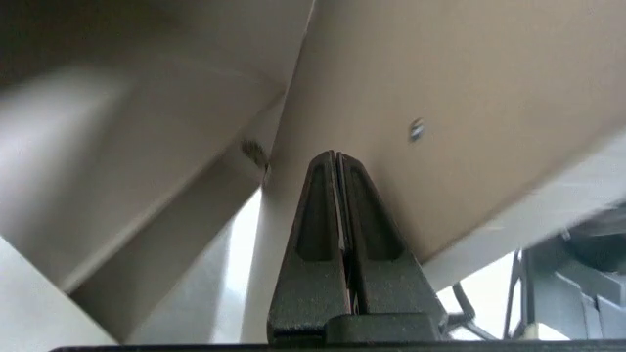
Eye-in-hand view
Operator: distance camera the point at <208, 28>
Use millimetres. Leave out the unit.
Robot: 480
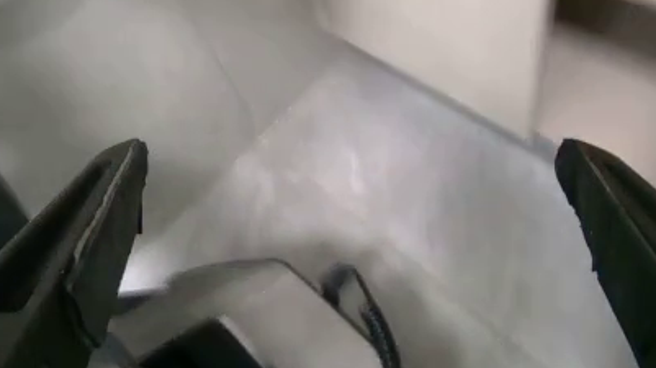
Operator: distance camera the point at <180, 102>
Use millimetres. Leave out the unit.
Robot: 813
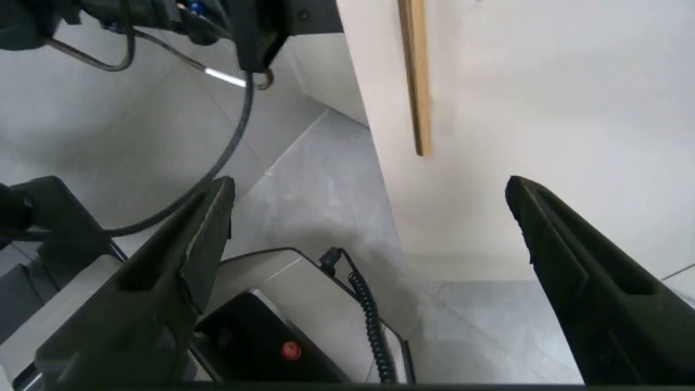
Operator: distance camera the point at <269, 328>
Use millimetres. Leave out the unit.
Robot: 552
